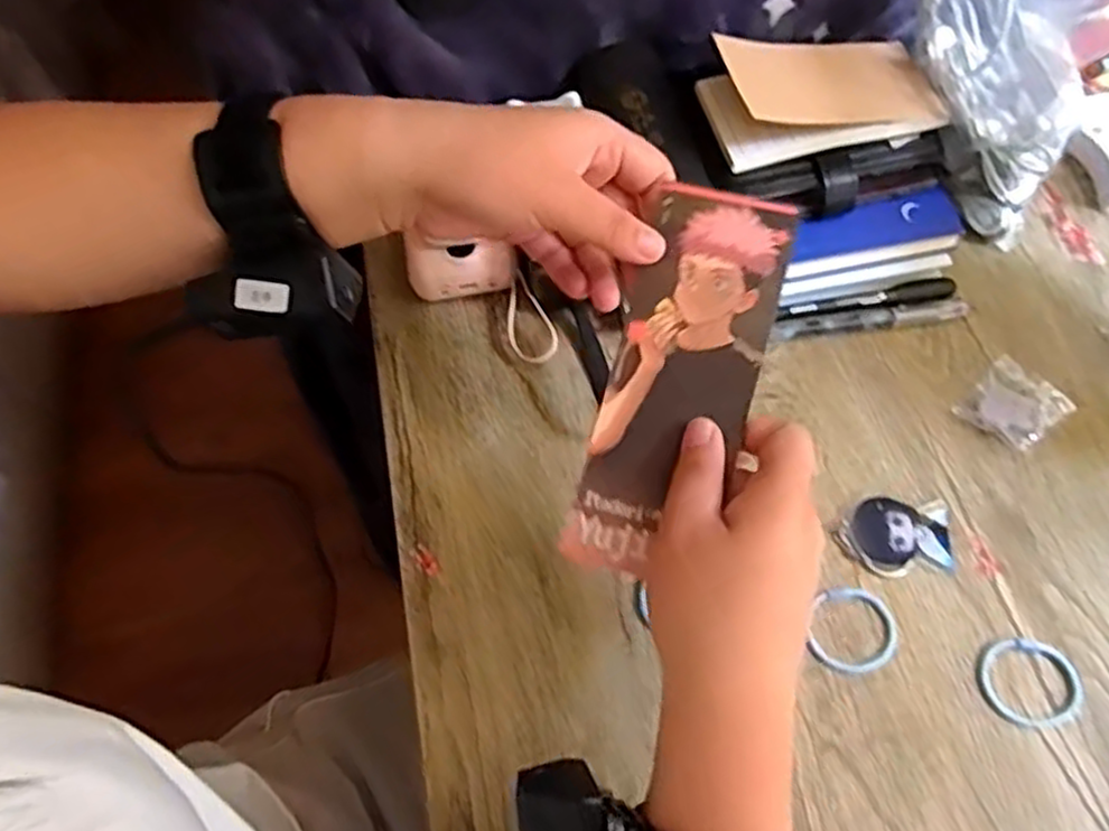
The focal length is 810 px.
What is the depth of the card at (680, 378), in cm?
36.6
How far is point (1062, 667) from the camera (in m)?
0.42
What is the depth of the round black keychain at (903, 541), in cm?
45.2
